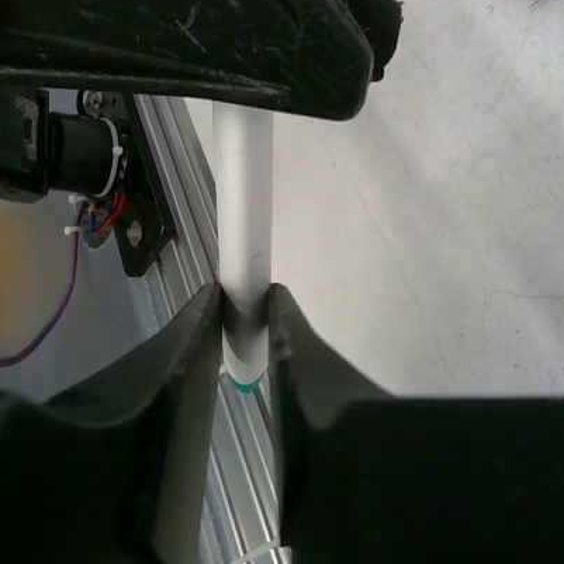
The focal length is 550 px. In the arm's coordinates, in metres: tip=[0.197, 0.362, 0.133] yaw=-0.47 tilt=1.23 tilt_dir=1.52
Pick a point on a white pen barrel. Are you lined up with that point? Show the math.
White pen barrel: at (244, 190)
Spot straight below the gripper: (469, 305)
Gap right in the image ≈ 0.022 m (measured in the arm's xy plane; from this camera angle, the point appears left of the landing spot)
Gap up in the image ≈ 0.023 m
Image right, in the arm's axes = (cos(yaw), sin(yaw)) = (cos(-0.47), sin(-0.47)) = (0.892, -0.453)
Image up, in the arm's axes = (-sin(yaw), cos(yaw)) = (0.453, 0.892)
Move = gap right × image right + gap up × image up = 0.022 × (0.892, -0.453) + 0.023 × (0.453, 0.892) = (0.030, 0.011) m
New position = tip + move = (0.197, 0.362) + (0.030, 0.011) = (0.227, 0.373) m
Length of the move = √(0.030² + 0.011²) = 0.032 m
Lined up (within 0.02 m)? 0.032 ≥ 0.02, so no
